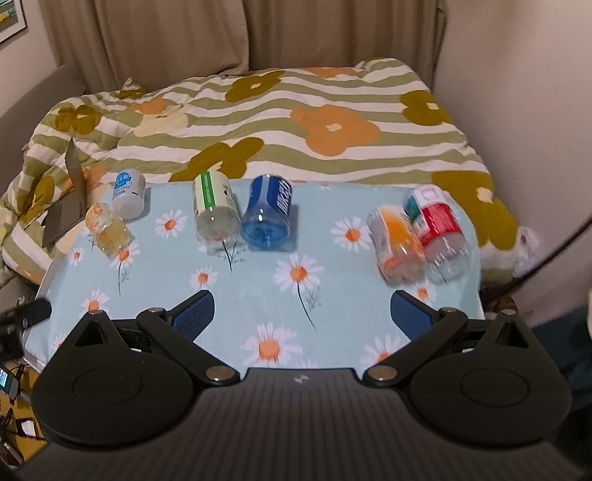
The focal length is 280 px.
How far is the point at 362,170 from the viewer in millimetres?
703

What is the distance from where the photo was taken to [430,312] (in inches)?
3.74

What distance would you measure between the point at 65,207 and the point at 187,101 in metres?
0.697

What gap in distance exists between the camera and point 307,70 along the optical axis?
114.5cm

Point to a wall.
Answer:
(518, 93)

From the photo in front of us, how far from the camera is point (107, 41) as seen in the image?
3.363ft

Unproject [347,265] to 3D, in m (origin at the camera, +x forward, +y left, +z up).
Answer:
(0.351, -0.061, -0.043)

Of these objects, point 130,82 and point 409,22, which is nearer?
point 409,22

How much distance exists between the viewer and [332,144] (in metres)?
0.791

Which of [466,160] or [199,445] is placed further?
[466,160]

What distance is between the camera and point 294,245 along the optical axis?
37.5 cm

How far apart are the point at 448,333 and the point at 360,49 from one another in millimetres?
1523

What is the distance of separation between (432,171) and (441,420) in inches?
25.52

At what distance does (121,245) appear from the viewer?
38.4 centimetres

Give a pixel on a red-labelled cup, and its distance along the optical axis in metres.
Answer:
(439, 231), 0.304 metres

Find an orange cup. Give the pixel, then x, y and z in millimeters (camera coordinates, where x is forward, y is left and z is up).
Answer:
(398,242), at (301, -113, -13)

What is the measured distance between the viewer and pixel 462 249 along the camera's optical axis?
0.299m

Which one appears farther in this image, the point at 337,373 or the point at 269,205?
the point at 269,205

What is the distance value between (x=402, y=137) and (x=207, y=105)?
30.95 inches

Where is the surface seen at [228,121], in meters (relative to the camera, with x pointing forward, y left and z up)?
(0.932, 0.262, 0.401)
